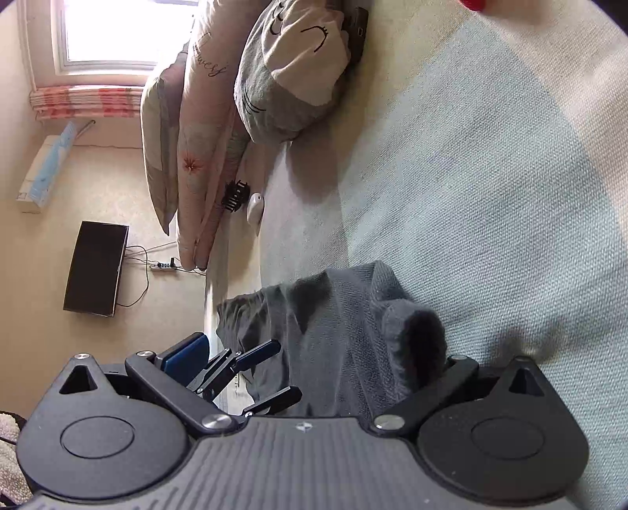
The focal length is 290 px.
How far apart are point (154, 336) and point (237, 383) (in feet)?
5.279

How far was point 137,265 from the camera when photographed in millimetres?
1967

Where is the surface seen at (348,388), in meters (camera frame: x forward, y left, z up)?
(0.163, -0.027, -0.071)

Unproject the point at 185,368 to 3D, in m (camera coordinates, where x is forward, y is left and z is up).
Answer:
(0.105, 0.047, -0.039)

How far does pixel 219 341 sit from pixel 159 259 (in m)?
1.527

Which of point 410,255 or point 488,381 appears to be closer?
point 488,381

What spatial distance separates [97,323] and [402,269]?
2.175 m

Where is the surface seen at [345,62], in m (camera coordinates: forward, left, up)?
(0.203, -0.036, 0.177)

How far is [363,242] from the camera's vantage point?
0.629ft

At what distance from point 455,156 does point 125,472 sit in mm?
162

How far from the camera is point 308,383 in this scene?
0.248 meters

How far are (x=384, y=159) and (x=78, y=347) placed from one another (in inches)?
86.79

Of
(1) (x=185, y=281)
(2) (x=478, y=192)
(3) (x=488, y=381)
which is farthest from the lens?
(1) (x=185, y=281)

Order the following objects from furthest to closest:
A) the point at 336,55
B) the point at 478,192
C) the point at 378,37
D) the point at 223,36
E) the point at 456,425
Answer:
1. the point at 223,36
2. the point at 336,55
3. the point at 378,37
4. the point at 478,192
5. the point at 456,425

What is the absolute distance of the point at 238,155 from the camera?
733 mm

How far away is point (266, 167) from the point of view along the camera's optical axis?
478 millimetres

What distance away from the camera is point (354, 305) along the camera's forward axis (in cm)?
16.0

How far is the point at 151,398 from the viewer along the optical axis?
69mm

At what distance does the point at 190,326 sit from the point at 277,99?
204.6 cm

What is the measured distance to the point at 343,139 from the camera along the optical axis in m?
0.229

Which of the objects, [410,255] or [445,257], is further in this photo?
[410,255]

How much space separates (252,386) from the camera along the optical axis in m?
0.447

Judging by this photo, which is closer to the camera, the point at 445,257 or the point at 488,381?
the point at 488,381
